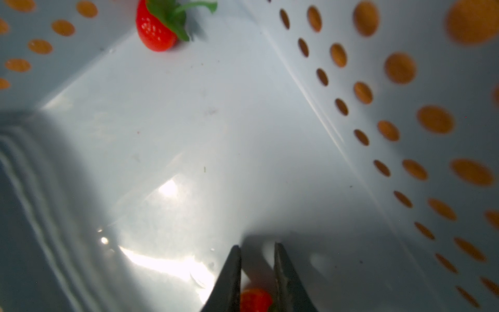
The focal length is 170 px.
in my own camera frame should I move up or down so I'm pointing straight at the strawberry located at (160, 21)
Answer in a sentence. Per the wrist feed, pointing the jaws at the strawberry located at (160, 21) needs a move up.
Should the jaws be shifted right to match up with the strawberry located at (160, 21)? No.
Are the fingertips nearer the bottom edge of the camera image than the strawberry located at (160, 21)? Yes.
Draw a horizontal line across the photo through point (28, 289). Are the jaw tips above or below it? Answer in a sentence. The jaw tips appear above point (28, 289) in the photo.
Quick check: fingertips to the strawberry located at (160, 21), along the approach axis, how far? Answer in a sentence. Ignoring sideways offset, the strawberry located at (160, 21) is ahead of the fingertips along the approach axis by 4.9cm.
